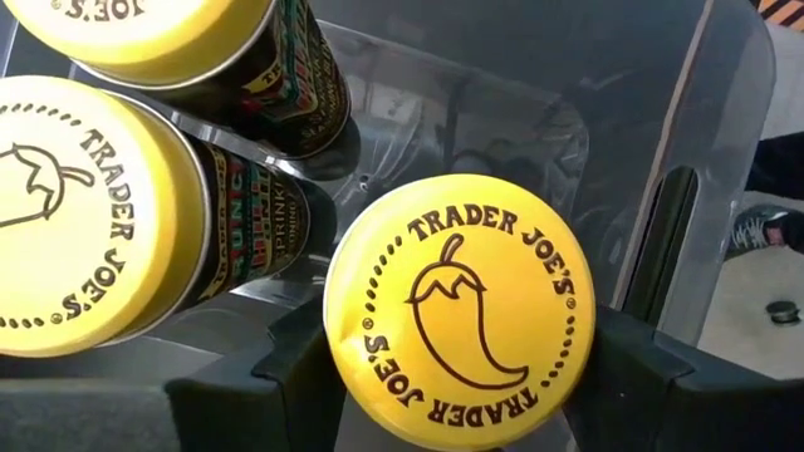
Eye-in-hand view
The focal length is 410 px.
Query: Euclidean distance, fingertips → the yellow jar at pixel (x=459, y=313)?
Result: 4.1 centimetres
